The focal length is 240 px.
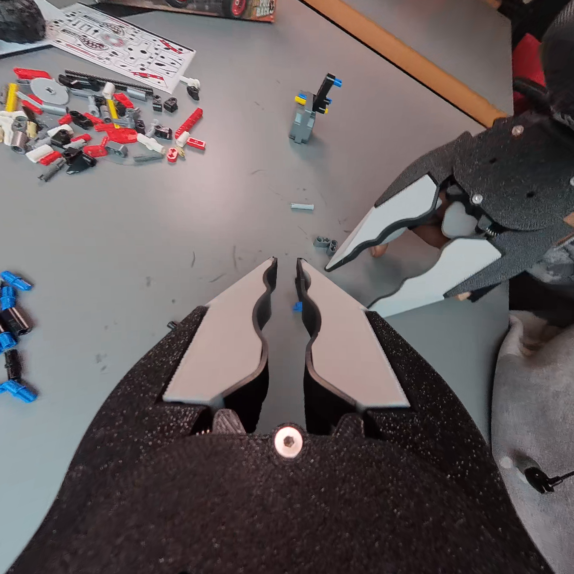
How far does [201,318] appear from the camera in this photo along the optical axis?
90 millimetres

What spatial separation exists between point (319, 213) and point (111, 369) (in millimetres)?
219

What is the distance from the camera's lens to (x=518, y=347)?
0.223 metres

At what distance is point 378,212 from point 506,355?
18.1 cm

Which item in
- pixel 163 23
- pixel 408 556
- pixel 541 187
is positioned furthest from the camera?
pixel 163 23

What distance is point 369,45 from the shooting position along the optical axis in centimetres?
49.4

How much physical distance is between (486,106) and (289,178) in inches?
20.08

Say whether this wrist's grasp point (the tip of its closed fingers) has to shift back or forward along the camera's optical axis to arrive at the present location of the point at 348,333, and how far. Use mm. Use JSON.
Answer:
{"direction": "back", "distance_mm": 68}

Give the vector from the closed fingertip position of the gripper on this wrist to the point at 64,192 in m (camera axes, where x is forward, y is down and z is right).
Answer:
(0.031, -0.057, -0.170)

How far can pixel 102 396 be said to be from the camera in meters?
0.140

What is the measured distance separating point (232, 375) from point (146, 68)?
0.366 meters

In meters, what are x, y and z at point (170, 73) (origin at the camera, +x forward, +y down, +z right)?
(0.279, -0.247, -0.135)

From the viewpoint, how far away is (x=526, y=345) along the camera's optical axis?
0.759 feet

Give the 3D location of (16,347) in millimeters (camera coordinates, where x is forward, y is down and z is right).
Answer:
(137, 35, -154)

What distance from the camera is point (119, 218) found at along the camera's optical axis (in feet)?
0.617

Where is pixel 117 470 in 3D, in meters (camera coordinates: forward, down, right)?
(0.050, 0.038, -0.035)

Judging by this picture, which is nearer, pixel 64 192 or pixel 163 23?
pixel 64 192

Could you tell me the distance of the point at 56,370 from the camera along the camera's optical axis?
0.138 metres

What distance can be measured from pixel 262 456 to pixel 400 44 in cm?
70.2

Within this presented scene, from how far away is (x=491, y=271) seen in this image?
0.152m

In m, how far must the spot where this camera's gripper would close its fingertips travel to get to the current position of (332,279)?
0.084

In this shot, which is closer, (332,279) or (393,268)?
(332,279)

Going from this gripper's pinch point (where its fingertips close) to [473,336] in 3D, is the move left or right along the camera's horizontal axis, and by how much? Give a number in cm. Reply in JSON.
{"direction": "right", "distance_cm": 19.0}

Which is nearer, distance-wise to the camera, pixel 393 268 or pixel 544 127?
pixel 544 127

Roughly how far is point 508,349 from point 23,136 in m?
0.451

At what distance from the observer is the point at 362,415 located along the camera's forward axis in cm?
6.2

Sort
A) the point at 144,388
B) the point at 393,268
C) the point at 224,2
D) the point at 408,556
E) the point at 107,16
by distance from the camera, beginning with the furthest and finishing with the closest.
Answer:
the point at 224,2 > the point at 107,16 > the point at 393,268 > the point at 144,388 > the point at 408,556
